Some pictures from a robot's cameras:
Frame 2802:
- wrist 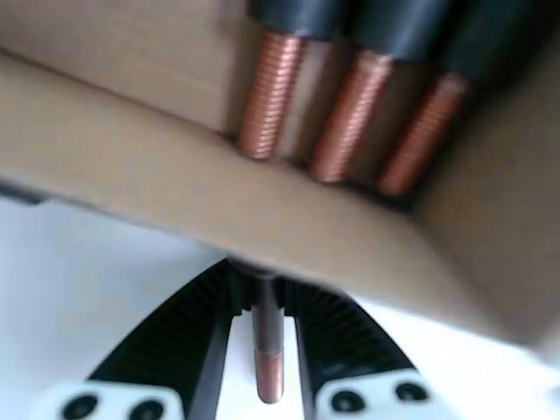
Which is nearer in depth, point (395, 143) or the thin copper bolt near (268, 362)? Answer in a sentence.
Of point (395, 143) and the thin copper bolt near (268, 362), the one in front from the camera's view is point (395, 143).
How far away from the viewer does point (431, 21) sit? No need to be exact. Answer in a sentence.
The image puts point (431, 21) at a depth of 3 in.
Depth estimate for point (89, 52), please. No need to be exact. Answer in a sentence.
Looking through the camera, point (89, 52) is about 4 in away.
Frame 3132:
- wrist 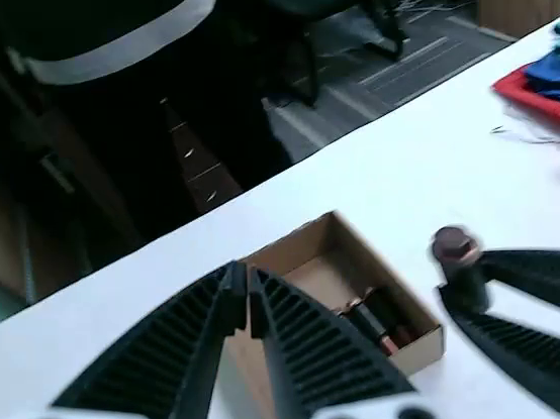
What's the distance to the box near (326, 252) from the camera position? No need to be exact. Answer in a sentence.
From where the picture was taken, the box near (326, 252) is about 20 in away.
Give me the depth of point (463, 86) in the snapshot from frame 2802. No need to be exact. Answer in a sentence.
The camera sees point (463, 86) in the snapshot from frame 2802 at a depth of 4 in.
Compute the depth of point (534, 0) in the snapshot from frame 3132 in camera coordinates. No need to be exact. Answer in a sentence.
The estimated depth of point (534, 0) in the snapshot from frame 3132 from the camera is 79 in.
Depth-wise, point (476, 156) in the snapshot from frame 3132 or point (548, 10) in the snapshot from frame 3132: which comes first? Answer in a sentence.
Checking point (476, 156) in the snapshot from frame 3132 against point (548, 10) in the snapshot from frame 3132, the one with less depth is point (476, 156) in the snapshot from frame 3132.
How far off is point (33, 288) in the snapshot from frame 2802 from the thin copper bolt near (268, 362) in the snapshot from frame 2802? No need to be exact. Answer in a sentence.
The real-world distance between the thin copper bolt near (268, 362) in the snapshot from frame 2802 and point (33, 288) in the snapshot from frame 2802 is approximately 3 in.
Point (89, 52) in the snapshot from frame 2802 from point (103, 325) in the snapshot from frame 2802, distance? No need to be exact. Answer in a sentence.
From point (89, 52) in the snapshot from frame 2802 to point (103, 325) in the snapshot from frame 2802 it is 4 in.
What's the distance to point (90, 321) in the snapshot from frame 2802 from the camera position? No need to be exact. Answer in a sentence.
Looking through the camera, point (90, 321) in the snapshot from frame 2802 is about 6 in away.
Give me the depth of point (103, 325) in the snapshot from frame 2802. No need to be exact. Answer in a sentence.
Point (103, 325) in the snapshot from frame 2802 appears at a camera distance of 6 in.
